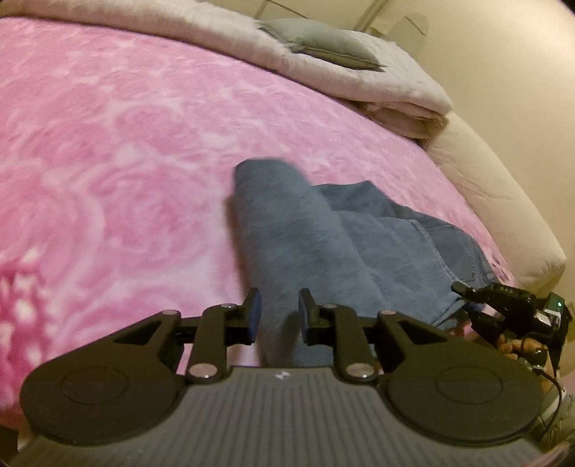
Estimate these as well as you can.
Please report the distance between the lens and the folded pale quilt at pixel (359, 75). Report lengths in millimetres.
850 millimetres
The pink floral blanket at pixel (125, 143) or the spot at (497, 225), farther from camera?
the spot at (497, 225)
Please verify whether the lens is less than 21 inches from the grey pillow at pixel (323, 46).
no
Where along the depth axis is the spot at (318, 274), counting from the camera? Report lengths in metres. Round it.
0.19 metres
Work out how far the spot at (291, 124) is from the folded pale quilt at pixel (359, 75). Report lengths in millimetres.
532 millimetres
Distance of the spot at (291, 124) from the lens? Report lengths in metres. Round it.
0.54 metres
